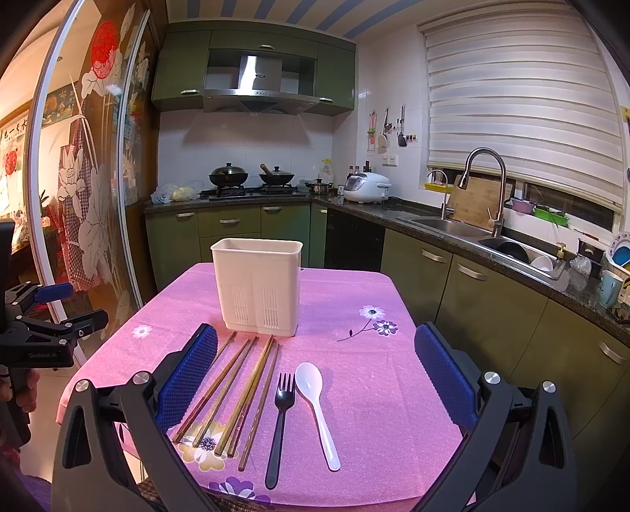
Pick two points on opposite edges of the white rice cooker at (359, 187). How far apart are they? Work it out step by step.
Physical span ≈ 31.9 cm
Endpoints: (343, 187), (389, 187)
Span in pixels = 389 - 343 = 46 px
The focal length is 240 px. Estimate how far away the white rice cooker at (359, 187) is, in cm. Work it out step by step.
Distance from the camera = focal length × physical span / span in pixels = 240 × 31.9 / 46 = 166.4 cm
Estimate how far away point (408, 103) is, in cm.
144.9
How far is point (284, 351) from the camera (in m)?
0.374
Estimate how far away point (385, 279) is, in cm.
65.1
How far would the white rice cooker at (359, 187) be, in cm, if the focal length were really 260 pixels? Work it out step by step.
Distance from the camera = focal length × physical span / span in pixels = 260 × 31.9 / 46 = 180.3 cm
